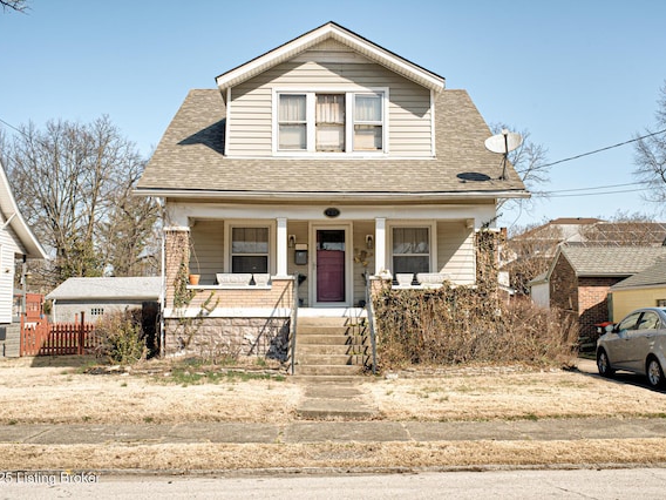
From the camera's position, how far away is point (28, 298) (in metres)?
34.9

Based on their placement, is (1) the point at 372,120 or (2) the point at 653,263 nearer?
(1) the point at 372,120

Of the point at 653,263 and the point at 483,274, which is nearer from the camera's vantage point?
the point at 483,274

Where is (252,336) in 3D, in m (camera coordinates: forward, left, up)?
(15.00, 1.89, -2.03)

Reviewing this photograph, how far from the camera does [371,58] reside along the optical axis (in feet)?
56.0

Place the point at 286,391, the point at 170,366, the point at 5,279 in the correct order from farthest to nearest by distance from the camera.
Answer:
the point at 5,279, the point at 170,366, the point at 286,391

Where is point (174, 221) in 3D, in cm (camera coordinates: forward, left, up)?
(1569, 391, 71)

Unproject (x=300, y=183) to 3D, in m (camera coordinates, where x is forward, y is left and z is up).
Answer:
(15.96, 0.81, 1.66)

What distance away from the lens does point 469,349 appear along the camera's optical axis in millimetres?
13845

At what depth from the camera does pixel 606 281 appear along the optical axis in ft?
80.4

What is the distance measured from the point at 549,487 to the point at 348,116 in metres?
12.6

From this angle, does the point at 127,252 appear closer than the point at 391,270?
No

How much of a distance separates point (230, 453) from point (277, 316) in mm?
7844

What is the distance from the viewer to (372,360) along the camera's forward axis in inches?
527

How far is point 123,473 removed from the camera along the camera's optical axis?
6.58m

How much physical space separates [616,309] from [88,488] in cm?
2158

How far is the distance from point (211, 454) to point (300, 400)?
3393 millimetres

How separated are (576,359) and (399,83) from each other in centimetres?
893

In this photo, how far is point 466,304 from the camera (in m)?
14.9

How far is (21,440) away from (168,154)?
34.3ft

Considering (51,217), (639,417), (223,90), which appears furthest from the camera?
(51,217)

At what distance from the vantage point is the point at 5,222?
876 inches

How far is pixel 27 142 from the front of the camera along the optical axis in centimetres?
4421
